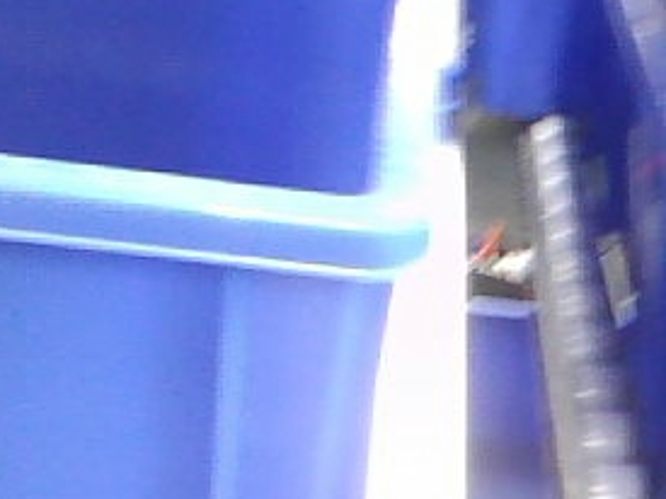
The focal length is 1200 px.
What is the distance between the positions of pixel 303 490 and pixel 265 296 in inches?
2.50

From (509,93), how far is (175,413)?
0.531 m

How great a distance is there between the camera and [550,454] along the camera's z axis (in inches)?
23.60

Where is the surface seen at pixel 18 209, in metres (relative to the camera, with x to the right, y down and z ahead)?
(-0.072, -0.009, 0.281)

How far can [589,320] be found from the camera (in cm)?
61.1

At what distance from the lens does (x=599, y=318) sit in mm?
612

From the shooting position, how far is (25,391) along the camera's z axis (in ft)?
1.045

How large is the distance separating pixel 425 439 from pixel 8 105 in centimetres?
29.1

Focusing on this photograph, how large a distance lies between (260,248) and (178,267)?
0.076 feet

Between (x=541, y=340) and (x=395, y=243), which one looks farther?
(x=541, y=340)

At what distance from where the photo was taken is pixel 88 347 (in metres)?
0.309

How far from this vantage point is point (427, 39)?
39.5cm

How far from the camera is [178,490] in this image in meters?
0.331

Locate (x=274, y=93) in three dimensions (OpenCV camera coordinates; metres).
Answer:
(-0.029, -0.078, 0.601)

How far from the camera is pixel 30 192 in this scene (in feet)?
0.920

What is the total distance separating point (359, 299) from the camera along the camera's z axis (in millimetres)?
297

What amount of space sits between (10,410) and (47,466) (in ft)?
0.066

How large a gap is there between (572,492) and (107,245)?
0.299 m

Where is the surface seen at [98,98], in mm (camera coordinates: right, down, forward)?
(-117, -76, 610)
